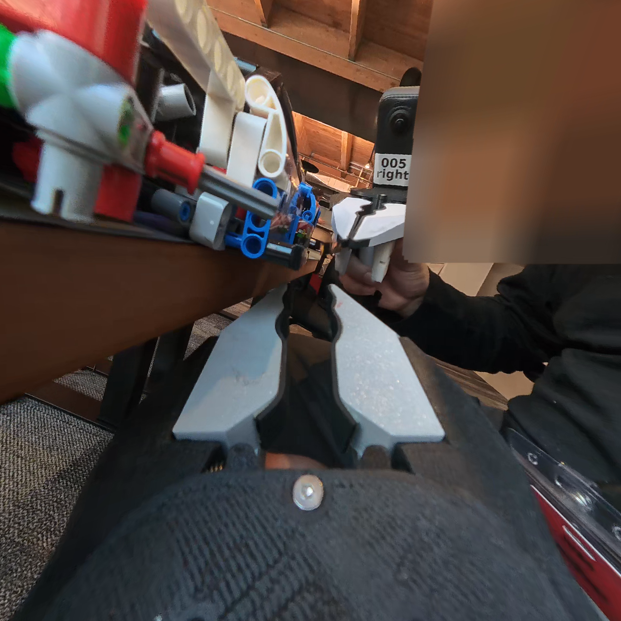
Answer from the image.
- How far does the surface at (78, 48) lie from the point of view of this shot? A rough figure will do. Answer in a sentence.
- The surface at (78, 48) lies at roughly 3 cm from the camera.
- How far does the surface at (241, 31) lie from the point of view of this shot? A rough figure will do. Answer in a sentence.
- The surface at (241, 31) lies at roughly 354 cm from the camera.
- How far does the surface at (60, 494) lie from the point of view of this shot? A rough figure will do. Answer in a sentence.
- The surface at (60, 494) lies at roughly 58 cm from the camera.
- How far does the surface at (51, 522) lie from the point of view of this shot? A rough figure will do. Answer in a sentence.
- The surface at (51, 522) lies at roughly 53 cm from the camera.
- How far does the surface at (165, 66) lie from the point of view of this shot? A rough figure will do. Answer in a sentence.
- The surface at (165, 66) lies at roughly 8 cm from the camera.
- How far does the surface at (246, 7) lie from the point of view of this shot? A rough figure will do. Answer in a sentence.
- The surface at (246, 7) lies at roughly 348 cm from the camera.
